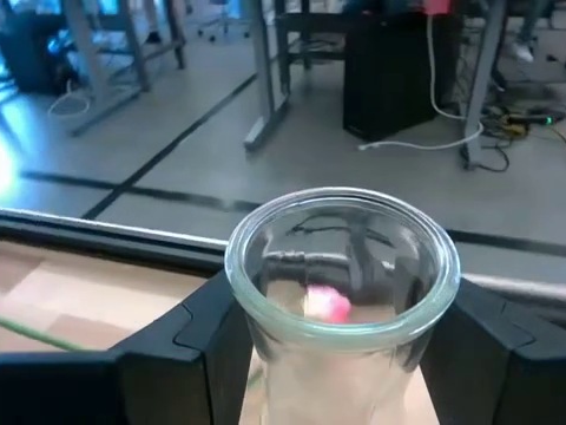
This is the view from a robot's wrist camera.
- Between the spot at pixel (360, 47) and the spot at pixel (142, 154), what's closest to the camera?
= spot at pixel (360, 47)
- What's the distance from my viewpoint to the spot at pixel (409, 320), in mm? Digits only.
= 71
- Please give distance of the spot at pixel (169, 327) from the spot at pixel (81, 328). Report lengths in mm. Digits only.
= 236
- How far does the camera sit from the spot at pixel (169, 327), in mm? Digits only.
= 65
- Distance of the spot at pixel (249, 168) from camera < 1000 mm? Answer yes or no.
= No
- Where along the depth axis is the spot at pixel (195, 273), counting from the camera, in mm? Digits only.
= 293
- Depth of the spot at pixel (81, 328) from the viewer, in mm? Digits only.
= 262
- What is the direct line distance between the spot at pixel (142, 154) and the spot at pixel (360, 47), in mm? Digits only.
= 1360
